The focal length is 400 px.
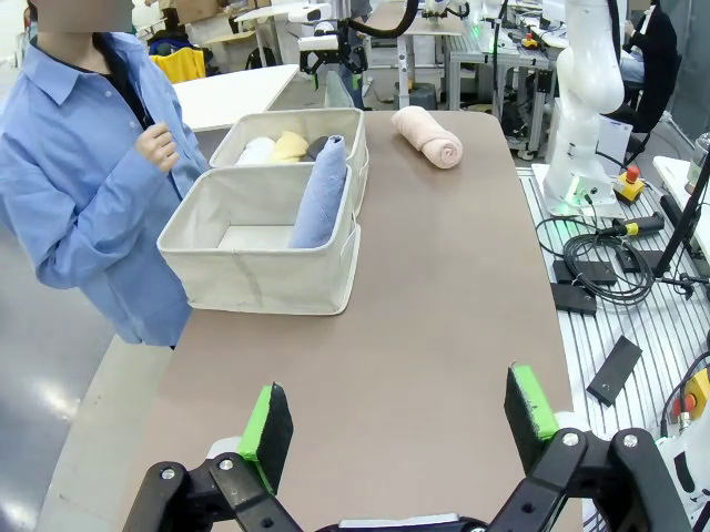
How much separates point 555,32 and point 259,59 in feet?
10.487

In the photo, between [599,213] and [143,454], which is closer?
[143,454]

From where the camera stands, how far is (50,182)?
1.650 feet

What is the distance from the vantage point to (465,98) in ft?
9.487

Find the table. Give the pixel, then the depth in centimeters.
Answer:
(444,278), 64.7 centimeters

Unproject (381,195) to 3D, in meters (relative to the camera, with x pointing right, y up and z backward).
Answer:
(0.057, 0.155, -0.816)

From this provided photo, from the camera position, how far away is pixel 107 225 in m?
0.551

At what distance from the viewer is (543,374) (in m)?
0.508

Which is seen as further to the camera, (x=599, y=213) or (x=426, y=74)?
(x=426, y=74)

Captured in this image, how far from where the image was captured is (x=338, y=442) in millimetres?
476

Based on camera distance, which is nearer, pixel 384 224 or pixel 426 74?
pixel 384 224

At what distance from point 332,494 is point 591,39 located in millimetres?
926

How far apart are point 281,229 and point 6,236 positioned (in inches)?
135.91

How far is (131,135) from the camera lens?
0.607 m

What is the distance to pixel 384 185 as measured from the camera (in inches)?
33.03

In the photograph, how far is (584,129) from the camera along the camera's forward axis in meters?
0.816

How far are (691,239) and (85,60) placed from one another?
57.14 inches

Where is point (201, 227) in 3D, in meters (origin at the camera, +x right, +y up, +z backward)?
(-0.278, 0.079, -0.696)
